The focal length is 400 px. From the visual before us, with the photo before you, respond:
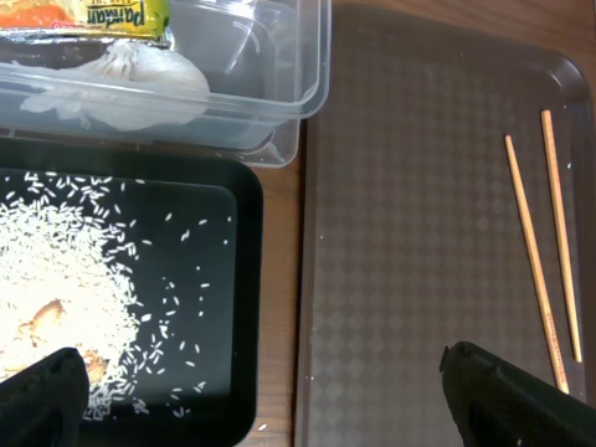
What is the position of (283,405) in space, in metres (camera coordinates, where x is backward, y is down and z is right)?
(-0.299, 0.135, -0.011)

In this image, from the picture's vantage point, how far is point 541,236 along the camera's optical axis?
40.0cm

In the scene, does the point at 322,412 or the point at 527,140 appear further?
the point at 527,140

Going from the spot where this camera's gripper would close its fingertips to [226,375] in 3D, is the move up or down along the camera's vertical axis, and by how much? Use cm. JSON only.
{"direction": "down", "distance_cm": 7.6}

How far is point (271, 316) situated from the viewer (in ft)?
0.998

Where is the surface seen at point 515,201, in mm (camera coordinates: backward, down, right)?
(-395, -20, 203)

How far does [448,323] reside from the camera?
355 mm

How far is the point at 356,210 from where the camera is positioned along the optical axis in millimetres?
340

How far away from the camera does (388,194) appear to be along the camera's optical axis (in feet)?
1.152

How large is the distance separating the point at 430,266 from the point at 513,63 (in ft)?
0.743

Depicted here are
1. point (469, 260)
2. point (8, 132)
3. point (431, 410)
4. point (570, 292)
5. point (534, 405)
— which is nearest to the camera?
point (534, 405)

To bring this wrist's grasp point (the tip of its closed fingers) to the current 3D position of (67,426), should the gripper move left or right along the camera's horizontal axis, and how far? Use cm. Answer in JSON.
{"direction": "left", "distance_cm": 4.1}

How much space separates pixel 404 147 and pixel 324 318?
16.4cm

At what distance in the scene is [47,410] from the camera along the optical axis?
0.077 m

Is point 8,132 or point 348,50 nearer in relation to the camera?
point 8,132

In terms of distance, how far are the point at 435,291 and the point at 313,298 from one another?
111 mm

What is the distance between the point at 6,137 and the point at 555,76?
0.497 meters

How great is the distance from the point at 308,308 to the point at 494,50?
0.312 meters

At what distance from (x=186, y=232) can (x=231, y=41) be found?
15.9 cm

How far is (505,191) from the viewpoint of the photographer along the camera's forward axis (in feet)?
1.288

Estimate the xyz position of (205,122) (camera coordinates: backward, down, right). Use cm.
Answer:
(-25.0, -6.4, -5.9)

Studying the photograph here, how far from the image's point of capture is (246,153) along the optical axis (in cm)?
31.0

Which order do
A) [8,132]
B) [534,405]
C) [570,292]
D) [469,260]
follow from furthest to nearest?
[570,292]
[469,260]
[8,132]
[534,405]

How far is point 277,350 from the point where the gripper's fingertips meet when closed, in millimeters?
217

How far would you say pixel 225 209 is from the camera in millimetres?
304

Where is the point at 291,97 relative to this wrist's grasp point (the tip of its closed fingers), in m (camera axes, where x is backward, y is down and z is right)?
(-0.151, -0.110, 0.005)

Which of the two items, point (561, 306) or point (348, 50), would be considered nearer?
point (348, 50)
